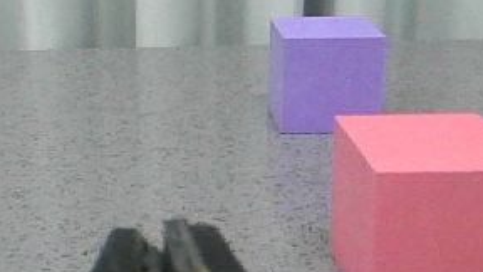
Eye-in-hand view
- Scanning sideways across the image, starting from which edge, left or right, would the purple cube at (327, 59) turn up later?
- Left
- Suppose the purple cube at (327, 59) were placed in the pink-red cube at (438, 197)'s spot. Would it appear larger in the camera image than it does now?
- Yes
